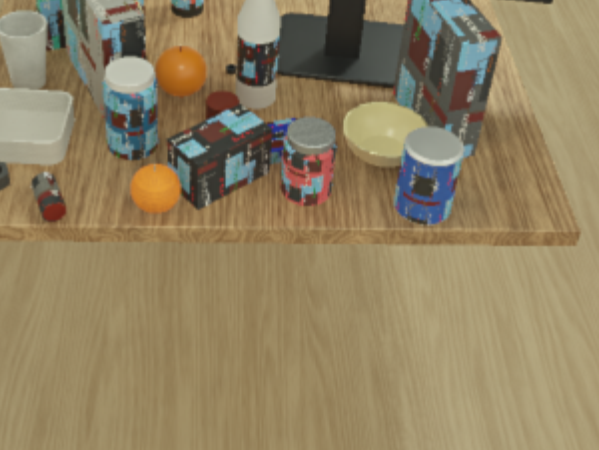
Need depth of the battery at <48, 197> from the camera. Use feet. Around 4.1 feet
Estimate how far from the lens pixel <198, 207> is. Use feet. Around 4.2 feet
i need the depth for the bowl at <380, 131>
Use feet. Around 4.7 feet
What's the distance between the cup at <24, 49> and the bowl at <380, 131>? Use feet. Around 1.7 feet
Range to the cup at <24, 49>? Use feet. Around 4.5 feet
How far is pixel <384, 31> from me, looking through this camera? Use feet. Around 5.3 feet
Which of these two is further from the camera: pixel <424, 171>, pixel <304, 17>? Pixel <304, 17>
